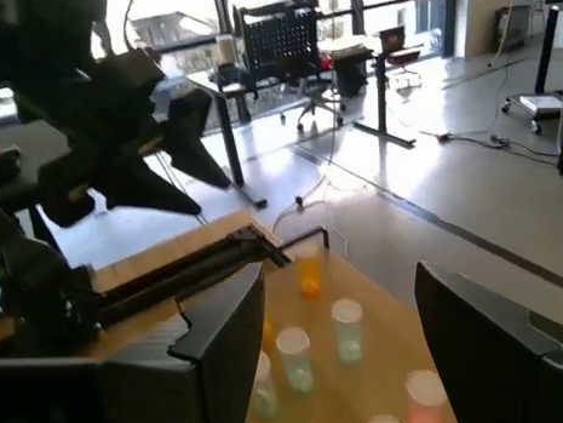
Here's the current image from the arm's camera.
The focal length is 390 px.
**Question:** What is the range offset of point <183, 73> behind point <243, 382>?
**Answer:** 3.54 m.

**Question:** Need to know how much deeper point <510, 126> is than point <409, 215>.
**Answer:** Around 0.81 m deeper.

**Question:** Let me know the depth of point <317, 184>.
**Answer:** Looks like 2.77 m.

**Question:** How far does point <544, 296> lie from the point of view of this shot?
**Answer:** It's about 1.60 m away.

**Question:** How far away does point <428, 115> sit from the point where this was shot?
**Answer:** Looks like 3.50 m.

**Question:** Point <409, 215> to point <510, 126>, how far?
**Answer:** About 1.55 m.

